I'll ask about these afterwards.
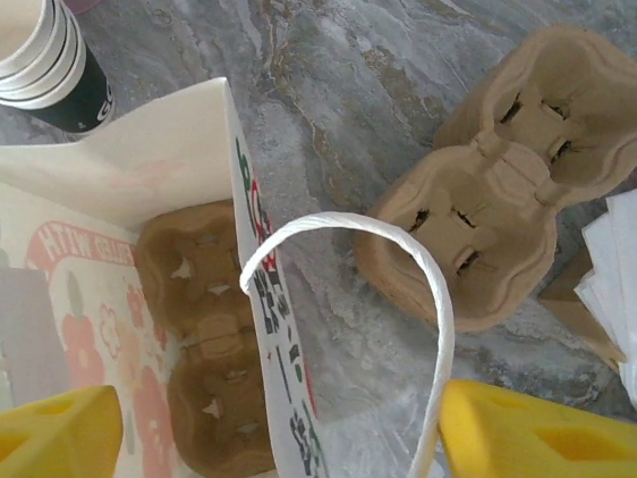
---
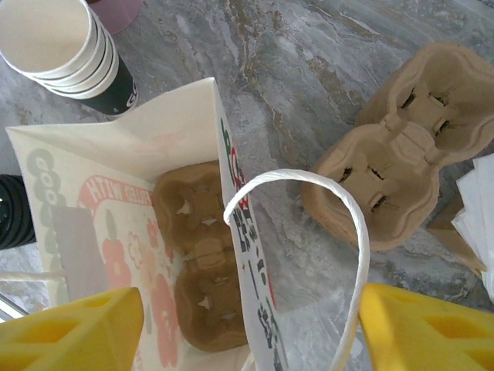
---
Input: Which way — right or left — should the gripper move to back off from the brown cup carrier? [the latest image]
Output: left
